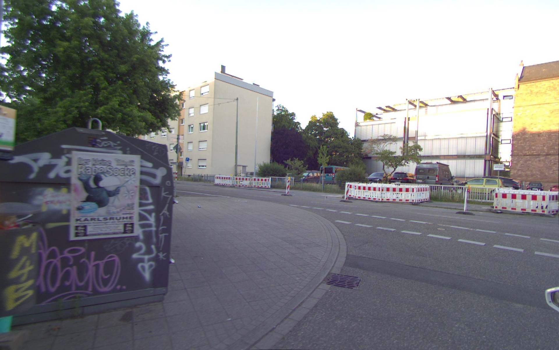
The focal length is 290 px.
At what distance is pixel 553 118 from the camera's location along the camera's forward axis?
144 ft

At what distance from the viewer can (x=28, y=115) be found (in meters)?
16.0

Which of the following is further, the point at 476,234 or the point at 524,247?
the point at 476,234

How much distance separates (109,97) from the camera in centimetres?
1501

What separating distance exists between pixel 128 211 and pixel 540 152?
59.3 m

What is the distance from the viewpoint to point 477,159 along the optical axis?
50.1 meters

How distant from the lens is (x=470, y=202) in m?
18.0

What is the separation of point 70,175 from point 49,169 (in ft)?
0.57

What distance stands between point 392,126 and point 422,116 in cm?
601

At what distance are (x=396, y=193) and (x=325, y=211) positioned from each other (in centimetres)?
1054

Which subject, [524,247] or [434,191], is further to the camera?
[434,191]

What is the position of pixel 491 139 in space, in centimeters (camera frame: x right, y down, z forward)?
(3713, -638, 5076)

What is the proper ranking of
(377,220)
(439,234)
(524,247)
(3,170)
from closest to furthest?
(3,170), (524,247), (439,234), (377,220)

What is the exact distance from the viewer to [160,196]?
313cm

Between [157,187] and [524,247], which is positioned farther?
[524,247]

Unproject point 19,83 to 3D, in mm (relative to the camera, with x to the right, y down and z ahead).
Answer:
(-13371, -4585, 14615)

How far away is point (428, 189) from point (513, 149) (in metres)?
37.1

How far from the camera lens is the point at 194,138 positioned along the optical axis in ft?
152

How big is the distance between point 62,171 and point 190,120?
4727 centimetres

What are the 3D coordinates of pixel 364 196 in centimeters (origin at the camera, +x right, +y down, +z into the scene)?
(588, 132, 2029)

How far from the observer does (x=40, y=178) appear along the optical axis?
2622 millimetres

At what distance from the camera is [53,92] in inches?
620

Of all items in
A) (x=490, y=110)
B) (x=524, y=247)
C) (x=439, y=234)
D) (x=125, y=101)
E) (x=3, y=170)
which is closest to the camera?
(x=3, y=170)
